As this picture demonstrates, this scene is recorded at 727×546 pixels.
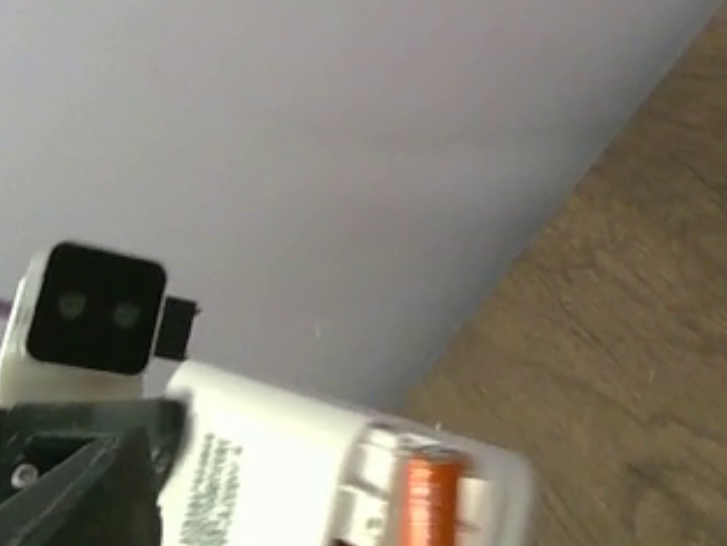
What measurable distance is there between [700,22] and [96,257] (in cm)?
54.7

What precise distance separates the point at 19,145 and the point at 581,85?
1.299 ft

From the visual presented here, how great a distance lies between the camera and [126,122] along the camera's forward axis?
60.4cm

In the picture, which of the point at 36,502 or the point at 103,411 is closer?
the point at 36,502

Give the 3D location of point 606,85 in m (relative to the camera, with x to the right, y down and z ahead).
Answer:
(0.191, -0.147, 0.688)

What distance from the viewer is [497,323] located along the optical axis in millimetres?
629

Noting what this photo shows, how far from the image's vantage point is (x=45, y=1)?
56.2 cm

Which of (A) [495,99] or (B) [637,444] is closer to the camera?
(B) [637,444]

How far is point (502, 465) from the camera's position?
16.6cm

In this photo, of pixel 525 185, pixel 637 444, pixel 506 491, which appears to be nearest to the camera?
pixel 506 491

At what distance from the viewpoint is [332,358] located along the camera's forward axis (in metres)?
0.718

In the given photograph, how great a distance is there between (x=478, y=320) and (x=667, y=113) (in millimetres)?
197

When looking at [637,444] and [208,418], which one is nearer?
[208,418]

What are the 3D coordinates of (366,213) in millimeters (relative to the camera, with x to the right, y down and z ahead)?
(4, -45, 677)

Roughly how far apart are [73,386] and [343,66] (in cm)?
36.0

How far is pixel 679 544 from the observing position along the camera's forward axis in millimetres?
432

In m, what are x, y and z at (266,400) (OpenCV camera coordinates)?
(-0.021, 0.029, 0.219)

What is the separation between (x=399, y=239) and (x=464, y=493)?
534 mm

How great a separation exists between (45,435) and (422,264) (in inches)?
17.88

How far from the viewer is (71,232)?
0.624 meters

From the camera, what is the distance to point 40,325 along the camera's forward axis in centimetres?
31.6

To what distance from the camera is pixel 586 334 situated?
1.816 ft

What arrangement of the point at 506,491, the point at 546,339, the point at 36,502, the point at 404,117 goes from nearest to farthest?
the point at 36,502
the point at 506,491
the point at 546,339
the point at 404,117
